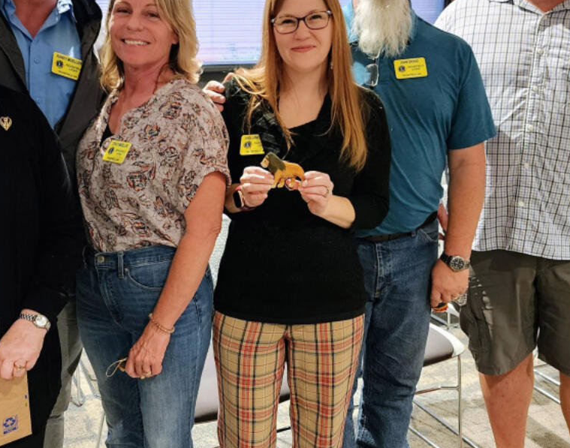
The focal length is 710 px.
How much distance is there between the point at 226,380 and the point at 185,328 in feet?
0.67

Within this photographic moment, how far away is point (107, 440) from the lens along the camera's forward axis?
1926 mm

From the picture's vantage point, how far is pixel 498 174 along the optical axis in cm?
234

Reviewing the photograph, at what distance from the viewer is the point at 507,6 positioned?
91.8 inches

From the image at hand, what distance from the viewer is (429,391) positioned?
9.62 feet

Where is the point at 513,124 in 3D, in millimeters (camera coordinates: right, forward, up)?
(719, 2300, 315)

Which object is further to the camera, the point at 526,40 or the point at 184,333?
the point at 526,40

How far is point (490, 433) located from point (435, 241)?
50.5 inches

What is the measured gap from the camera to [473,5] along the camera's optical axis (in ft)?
7.88

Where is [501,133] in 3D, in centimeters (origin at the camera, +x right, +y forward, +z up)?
(69, 232, 29)

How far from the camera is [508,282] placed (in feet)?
7.90

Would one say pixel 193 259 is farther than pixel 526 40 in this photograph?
No

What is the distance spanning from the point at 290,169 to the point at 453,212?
2.13 feet

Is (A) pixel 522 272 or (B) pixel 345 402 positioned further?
(A) pixel 522 272

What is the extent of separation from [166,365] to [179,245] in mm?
305

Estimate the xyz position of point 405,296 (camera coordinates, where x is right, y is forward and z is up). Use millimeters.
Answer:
(346, 2104, -208)

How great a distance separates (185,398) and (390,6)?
3.88ft

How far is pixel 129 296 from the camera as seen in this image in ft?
5.58

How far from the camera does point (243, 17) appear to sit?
6.93m

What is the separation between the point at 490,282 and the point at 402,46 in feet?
2.90

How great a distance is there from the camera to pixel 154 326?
1671mm
